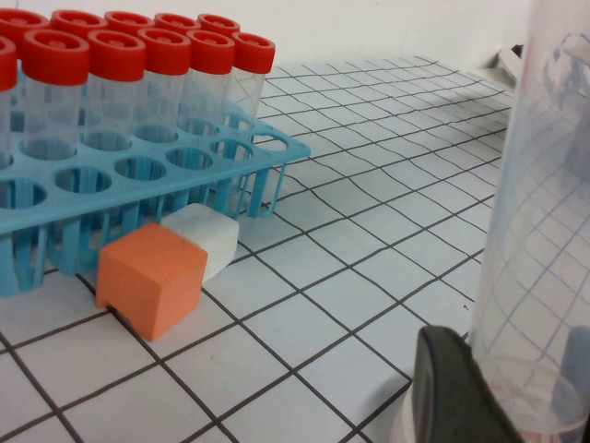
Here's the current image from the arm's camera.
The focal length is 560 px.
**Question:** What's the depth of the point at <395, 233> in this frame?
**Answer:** 42.0 centimetres

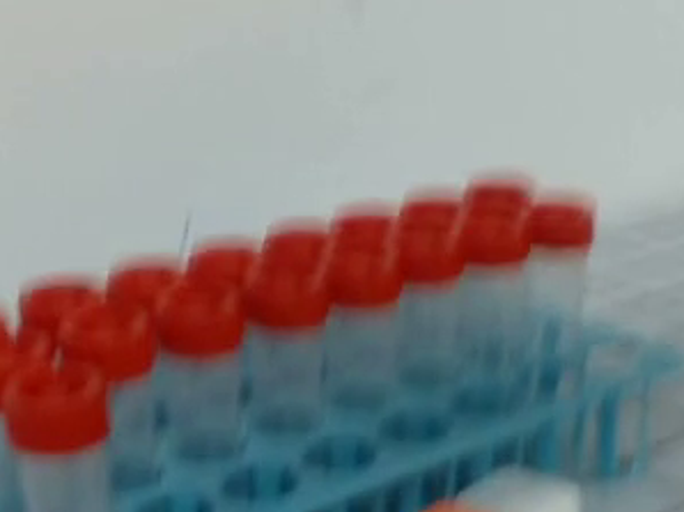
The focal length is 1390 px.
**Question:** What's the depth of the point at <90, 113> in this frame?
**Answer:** 65.6 centimetres

